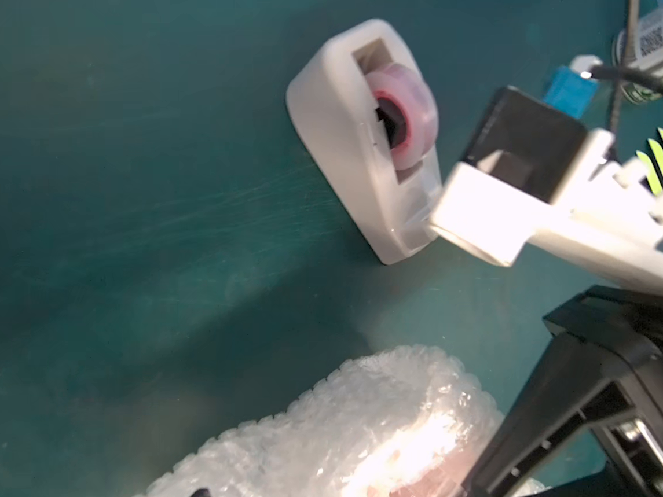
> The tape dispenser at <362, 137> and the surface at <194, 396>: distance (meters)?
0.146 m
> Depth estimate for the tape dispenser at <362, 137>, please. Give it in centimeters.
19.2 cm
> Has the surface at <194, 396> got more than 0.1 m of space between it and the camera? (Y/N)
Y
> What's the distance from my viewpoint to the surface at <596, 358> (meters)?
0.123 m
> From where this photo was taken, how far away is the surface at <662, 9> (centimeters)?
34.7 cm
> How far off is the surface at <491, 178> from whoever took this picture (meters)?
0.116 m
